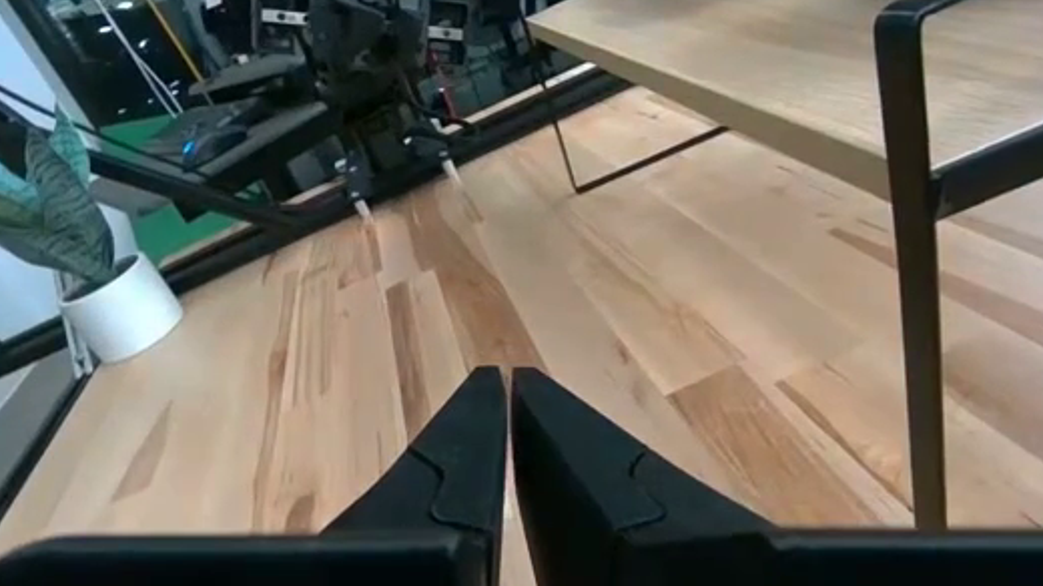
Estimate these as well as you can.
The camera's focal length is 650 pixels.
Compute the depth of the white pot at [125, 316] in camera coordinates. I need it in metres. About 0.64 m.
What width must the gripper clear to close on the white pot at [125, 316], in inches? About 4 in.
